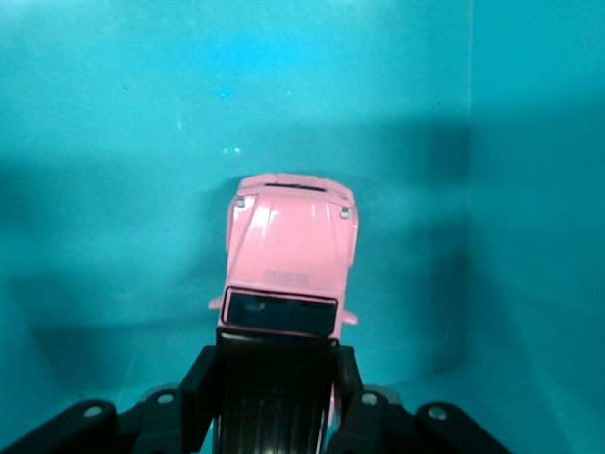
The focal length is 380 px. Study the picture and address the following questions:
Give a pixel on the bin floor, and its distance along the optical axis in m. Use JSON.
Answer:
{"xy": [106, 188], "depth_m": 0.170}

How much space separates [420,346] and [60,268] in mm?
204

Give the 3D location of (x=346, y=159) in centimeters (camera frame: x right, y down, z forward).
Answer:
(2.1, -3.3, 18.4)

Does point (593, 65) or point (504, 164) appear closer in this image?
point (593, 65)

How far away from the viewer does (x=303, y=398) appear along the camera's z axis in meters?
0.147

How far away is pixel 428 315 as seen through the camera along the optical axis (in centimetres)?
22.7

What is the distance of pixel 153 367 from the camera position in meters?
0.208

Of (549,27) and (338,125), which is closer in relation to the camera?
(549,27)

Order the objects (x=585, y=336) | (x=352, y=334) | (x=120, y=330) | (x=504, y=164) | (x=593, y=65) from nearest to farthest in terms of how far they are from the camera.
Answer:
1. (x=593, y=65)
2. (x=585, y=336)
3. (x=504, y=164)
4. (x=120, y=330)
5. (x=352, y=334)

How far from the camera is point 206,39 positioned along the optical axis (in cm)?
15.6

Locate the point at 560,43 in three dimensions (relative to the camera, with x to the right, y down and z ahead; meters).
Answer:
(0.094, -0.067, 0.136)

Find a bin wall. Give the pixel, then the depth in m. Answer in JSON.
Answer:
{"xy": [537, 188], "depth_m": 0.157}

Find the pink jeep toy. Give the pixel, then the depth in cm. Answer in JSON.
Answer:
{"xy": [290, 252], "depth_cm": 15.4}

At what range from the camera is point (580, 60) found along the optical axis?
0.428 ft

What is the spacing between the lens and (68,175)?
165 millimetres

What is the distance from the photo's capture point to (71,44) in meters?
0.148

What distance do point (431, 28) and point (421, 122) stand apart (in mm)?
41

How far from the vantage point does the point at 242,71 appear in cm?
16.2

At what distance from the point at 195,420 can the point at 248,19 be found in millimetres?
153

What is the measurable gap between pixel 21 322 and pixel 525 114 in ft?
0.815
